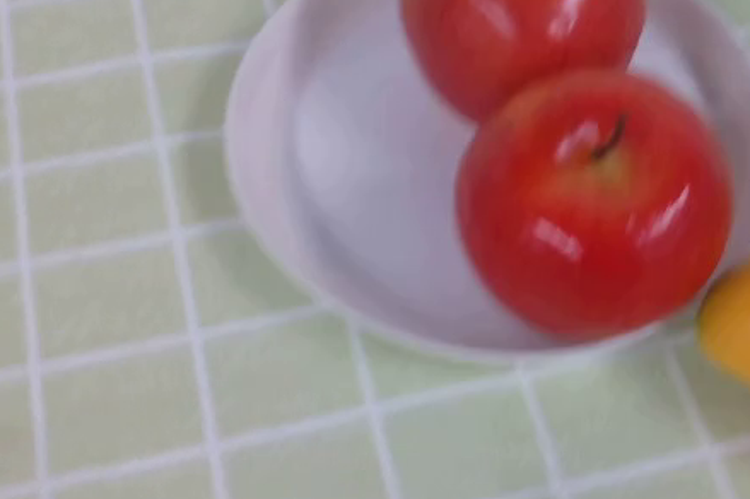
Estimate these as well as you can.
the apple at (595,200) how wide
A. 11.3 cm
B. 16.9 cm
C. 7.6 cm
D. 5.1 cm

C.

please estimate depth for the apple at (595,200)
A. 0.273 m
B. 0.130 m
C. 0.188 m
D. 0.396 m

A.

